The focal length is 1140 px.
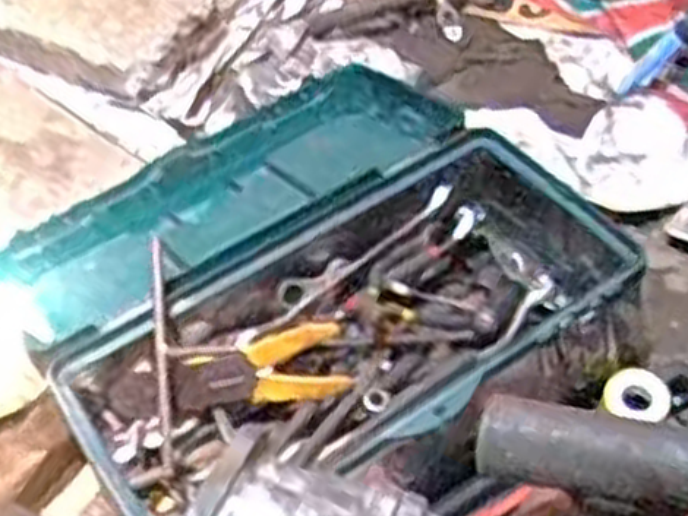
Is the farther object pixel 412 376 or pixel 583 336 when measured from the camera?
pixel 412 376

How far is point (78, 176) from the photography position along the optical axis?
50.12 inches

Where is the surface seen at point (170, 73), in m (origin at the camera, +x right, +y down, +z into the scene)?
(-0.198, -0.211, 1.313)

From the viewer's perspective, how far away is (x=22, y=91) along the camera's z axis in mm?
1349

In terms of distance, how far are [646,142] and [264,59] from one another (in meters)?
0.440

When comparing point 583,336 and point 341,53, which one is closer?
point 583,336

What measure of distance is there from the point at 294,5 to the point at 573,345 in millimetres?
659

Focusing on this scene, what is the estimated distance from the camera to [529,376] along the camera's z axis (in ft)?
2.926

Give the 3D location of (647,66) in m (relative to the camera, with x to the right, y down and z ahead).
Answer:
(0.333, -0.210, 1.231)

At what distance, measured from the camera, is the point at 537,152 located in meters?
1.203

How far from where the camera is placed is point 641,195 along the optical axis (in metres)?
1.141

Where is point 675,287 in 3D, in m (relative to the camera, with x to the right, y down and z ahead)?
(0.315, 0.028, 1.070)

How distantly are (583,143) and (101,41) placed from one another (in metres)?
0.551

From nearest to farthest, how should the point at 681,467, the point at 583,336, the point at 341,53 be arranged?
the point at 681,467 < the point at 583,336 < the point at 341,53

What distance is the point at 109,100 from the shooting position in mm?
1311

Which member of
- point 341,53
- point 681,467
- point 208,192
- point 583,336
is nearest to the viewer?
point 681,467

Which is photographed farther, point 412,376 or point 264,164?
point 264,164

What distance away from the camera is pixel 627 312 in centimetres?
105.2

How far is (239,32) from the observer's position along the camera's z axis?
4.460 feet

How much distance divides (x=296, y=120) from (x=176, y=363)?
37.3 cm

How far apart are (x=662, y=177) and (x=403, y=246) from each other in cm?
29.3

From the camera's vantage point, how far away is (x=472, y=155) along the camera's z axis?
3.310 ft

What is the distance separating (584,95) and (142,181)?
485 mm
